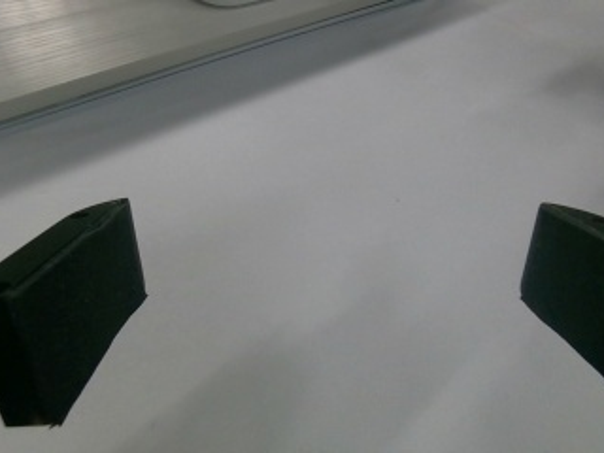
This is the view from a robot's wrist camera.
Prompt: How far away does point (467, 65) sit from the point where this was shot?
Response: Close to 289 mm.

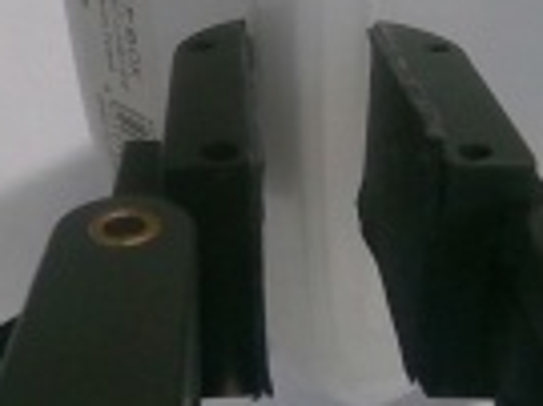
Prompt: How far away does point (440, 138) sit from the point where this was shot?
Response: Close to 84 mm.

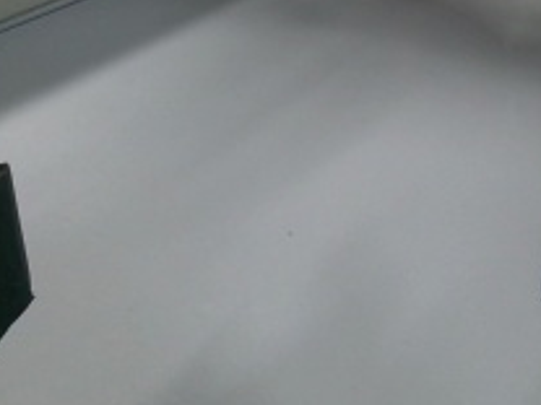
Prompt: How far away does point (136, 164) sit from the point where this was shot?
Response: Close to 187 mm.

